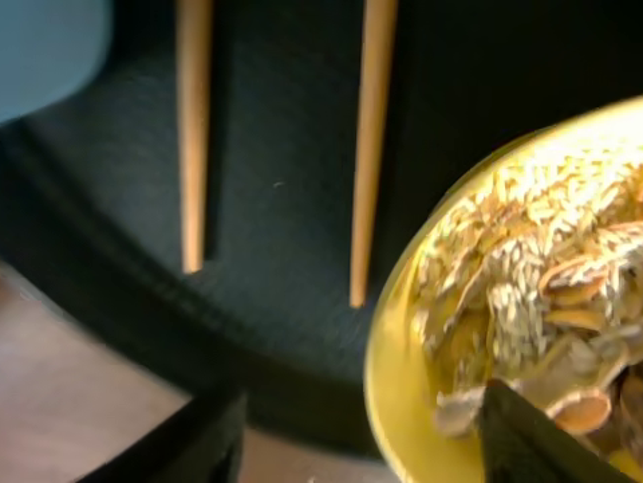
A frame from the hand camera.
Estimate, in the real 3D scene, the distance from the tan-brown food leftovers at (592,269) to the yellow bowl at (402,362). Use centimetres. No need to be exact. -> 5
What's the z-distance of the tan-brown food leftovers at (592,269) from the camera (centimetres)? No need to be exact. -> 11
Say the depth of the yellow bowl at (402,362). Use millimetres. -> 112
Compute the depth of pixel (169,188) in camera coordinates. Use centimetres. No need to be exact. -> 14
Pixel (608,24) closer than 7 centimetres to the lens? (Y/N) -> N
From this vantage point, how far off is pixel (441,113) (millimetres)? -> 115
